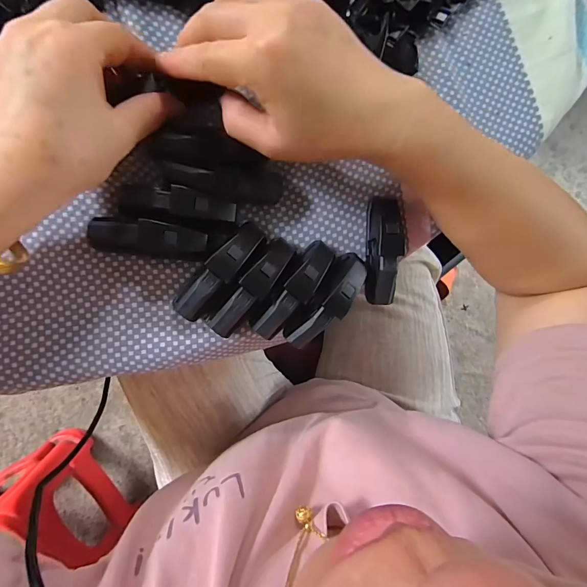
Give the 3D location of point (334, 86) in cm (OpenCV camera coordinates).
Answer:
(2.0, -10.2, 18.5)

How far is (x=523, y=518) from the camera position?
0.641 ft

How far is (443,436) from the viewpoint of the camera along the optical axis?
0.28 m

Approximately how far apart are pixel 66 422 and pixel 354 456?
99.0 cm

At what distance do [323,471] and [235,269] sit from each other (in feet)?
0.52

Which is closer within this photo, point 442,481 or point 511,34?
point 442,481

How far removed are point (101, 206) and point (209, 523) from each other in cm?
20.5

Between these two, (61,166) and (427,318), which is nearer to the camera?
(61,166)

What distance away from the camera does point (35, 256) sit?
9.07 inches

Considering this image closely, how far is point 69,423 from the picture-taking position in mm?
987

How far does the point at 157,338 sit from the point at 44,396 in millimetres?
953

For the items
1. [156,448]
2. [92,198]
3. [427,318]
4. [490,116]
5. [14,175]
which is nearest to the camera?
[14,175]

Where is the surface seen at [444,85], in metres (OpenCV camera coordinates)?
(0.110, -0.152, 0.274)

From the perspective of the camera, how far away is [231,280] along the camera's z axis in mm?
226

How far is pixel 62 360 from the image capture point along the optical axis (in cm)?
23.4

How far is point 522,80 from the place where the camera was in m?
0.28

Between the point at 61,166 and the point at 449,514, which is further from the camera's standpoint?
the point at 449,514

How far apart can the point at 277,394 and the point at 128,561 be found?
0.817 ft

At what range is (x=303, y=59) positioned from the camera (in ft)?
0.58

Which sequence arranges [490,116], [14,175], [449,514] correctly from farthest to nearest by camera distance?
[490,116] > [449,514] > [14,175]

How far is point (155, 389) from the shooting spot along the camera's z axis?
0.32 meters

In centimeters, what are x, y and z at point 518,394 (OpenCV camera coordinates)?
(14.8, 6.7, 24.8)

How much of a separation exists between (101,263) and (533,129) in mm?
324
